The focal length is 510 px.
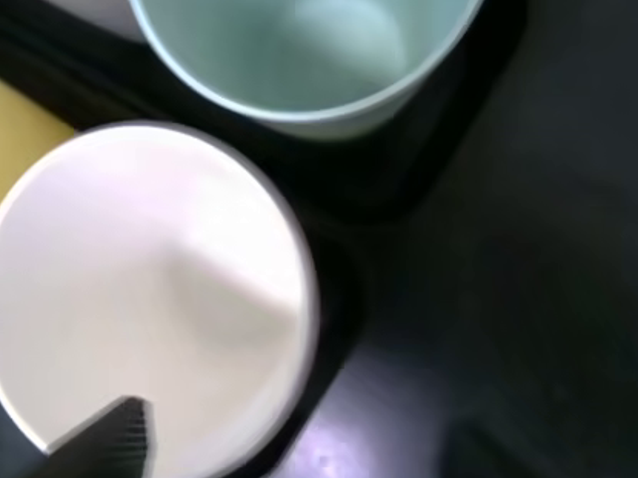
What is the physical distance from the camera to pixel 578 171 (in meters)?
0.17

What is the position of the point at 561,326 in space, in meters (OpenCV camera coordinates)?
(0.083, 0.030, 0.175)

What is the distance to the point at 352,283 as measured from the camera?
0.18m

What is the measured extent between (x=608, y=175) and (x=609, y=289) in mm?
38

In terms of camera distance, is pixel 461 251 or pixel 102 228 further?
pixel 461 251

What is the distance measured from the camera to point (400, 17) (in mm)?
169

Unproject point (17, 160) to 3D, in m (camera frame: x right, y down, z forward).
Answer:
(-0.073, -0.019, 0.119)

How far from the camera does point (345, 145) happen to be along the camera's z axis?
0.18 m

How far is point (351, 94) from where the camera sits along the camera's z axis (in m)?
0.17

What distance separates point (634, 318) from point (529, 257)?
4.0 centimetres

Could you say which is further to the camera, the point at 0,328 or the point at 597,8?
the point at 597,8

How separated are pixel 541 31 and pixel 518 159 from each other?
43mm

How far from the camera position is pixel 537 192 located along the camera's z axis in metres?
0.18

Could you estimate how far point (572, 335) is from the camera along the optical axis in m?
0.17

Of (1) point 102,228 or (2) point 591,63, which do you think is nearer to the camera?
(1) point 102,228

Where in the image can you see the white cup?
(143,285)

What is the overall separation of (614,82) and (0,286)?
0.627ft

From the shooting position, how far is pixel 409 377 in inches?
7.03
